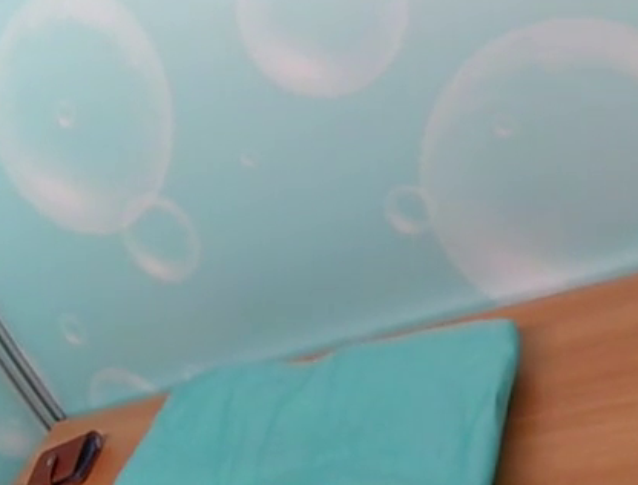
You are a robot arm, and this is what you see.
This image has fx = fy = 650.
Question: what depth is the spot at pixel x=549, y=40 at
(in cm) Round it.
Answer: The spot at pixel x=549, y=40 sits about 47 cm away.

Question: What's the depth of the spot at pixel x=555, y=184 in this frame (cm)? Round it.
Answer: 52 cm or so.

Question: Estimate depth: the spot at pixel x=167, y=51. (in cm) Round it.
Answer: Looks like 59 cm.

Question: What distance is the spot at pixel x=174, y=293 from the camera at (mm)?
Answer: Looks like 722 mm.

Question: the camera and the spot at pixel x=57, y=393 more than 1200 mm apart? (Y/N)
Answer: N.

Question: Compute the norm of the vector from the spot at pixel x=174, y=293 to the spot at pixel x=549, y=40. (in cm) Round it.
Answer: About 48 cm, straight-line.

